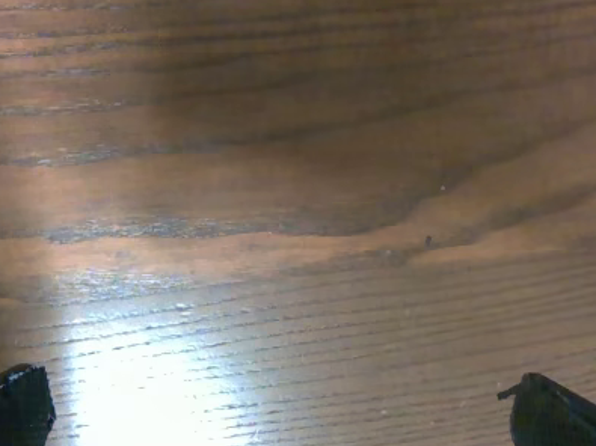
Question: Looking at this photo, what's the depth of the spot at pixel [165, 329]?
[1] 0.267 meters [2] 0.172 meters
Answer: 2

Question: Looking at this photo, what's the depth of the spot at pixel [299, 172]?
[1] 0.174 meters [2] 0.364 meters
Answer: 1

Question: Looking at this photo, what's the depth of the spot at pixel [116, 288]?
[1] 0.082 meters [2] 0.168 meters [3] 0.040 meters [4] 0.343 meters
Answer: 2

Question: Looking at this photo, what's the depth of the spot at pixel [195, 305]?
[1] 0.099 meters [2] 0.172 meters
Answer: 2

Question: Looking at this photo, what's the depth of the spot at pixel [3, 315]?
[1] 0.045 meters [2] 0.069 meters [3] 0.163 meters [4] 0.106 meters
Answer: 3

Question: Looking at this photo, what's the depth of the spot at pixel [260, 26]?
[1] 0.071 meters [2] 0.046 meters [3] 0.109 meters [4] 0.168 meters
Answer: 4

